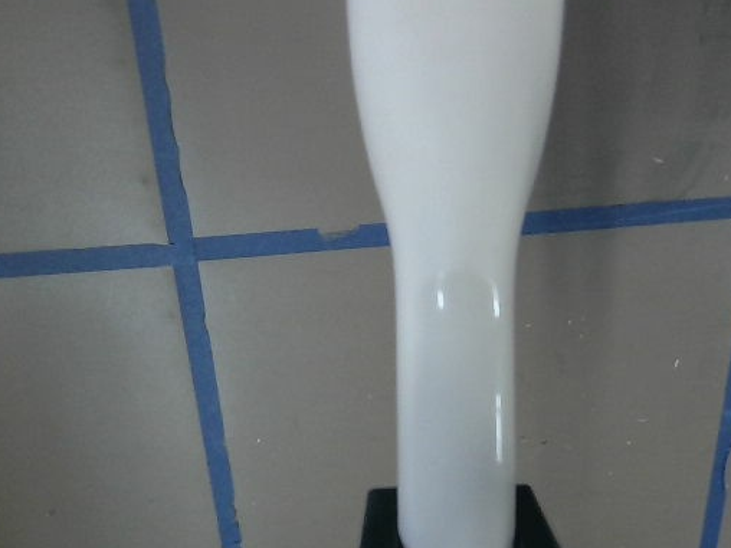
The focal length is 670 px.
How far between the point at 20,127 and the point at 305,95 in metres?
0.104

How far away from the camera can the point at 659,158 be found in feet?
0.875

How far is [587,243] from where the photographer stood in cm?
27.8

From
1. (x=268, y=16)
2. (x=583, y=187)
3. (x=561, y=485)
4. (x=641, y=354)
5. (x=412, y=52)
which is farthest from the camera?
(x=561, y=485)

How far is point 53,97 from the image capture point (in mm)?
247

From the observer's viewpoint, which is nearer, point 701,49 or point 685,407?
point 701,49

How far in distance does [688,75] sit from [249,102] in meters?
0.169

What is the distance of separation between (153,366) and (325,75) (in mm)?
140

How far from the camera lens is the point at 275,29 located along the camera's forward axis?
0.796 feet

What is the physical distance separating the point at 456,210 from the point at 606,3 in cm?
17.1

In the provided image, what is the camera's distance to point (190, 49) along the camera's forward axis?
0.244 metres

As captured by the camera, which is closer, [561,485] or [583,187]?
[583,187]

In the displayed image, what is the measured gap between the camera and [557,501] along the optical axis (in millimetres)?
325

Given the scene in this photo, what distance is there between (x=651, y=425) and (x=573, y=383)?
4.8 centimetres

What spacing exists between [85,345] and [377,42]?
0.215 meters

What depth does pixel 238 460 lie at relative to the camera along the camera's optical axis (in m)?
0.306

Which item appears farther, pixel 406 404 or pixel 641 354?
pixel 641 354

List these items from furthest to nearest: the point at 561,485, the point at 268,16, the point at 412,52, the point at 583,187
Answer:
the point at 561,485
the point at 583,187
the point at 268,16
the point at 412,52

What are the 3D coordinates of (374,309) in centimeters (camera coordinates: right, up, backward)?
(0.4, -1.5, -28.3)

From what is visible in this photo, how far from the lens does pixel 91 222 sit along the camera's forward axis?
0.264 m

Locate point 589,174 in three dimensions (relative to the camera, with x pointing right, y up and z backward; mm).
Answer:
(91, 40, -268)

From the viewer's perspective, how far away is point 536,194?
26.9 centimetres

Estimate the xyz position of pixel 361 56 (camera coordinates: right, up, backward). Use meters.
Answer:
(-0.001, 0.039, -0.120)
